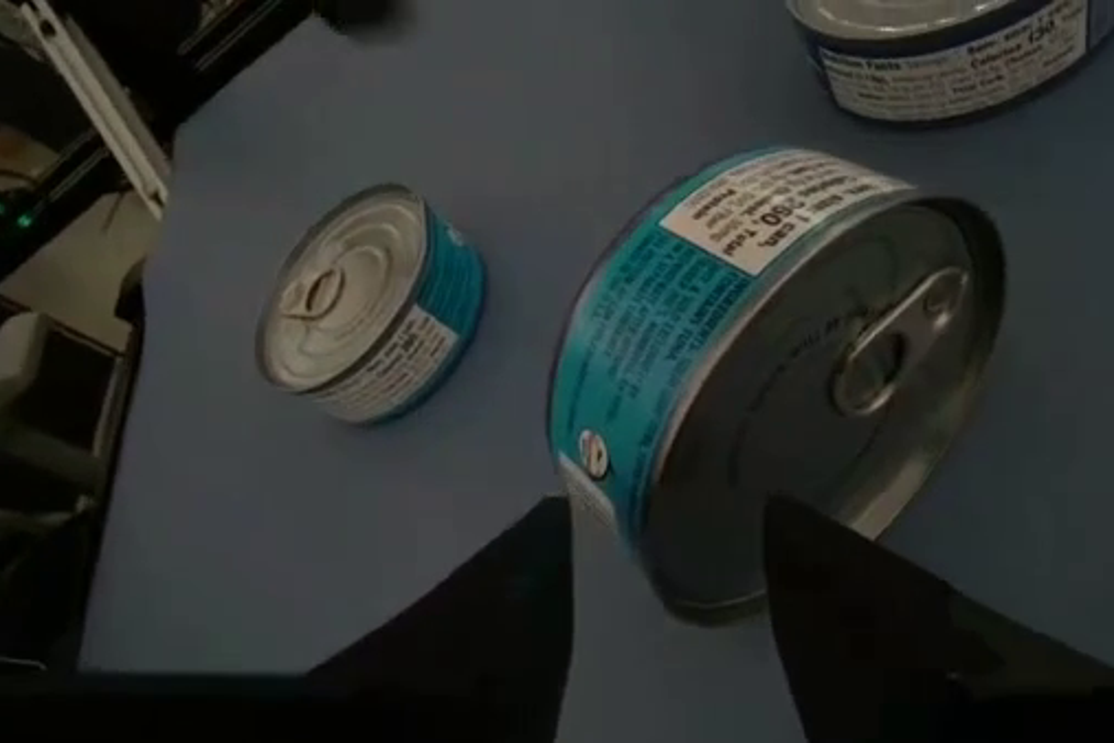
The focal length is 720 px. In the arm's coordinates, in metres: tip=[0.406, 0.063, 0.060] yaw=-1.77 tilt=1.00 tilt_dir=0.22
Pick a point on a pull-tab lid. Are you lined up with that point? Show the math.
Pull-tab lid: pixel (814, 475)
Spot straight below the gripper: (666, 521)
Gap right in the picture ≈ 0.017 m
Gap up in the picture ≈ 0.014 m
Picture right, in the arm's axes = (cos(yaw), sin(yaw)) = (cos(-1.77), sin(-1.77)) = (-0.198, -0.980)
Picture up, in the arm's axes = (-sin(yaw), cos(yaw)) = (0.980, -0.198)
Move = gap right · picture right + gap up · picture up = 0.017 · (-0.198, -0.980) + 0.014 · (0.980, -0.198) = (0.010, -0.019) m
Goal = tip + move = (0.406, 0.063) + (0.010, -0.019) = (0.416, 0.044) m
Length of the move = √(0.010² + (-0.019)²) = 0.021 m
Lined up (within 0.02 m)? 0.021 ≥ 0.02, so no
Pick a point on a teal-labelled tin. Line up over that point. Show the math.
Teal-labelled tin: pixel (792, 376)
Spot straight below the gripper: (666, 521)
Gap right in the picture ≈ 0.022 m
Gap up in the picture ≈ 0.020 m
Picture right, in the arm's axes = (cos(yaw), sin(yaw)) = (cos(-1.77), sin(-1.77)) = (-0.198, -0.980)
Picture up, in the arm's axes = (-sin(yaw), cos(yaw)) = (0.980, -0.198)
Move = gap right · picture right + gap up · picture up = 0.022 · (-0.198, -0.980) + 0.020 · (0.980, -0.198) = (0.015, -0.026) m
Goal = tip + move = (0.406, 0.063) + (0.015, -0.026) = (0.421, 0.037) m
Length of the move = √(0.015² + (-0.026)²) = 0.030 m
Lined up already (within 0.02 m)? 0.030 ≥ 0.02, so no
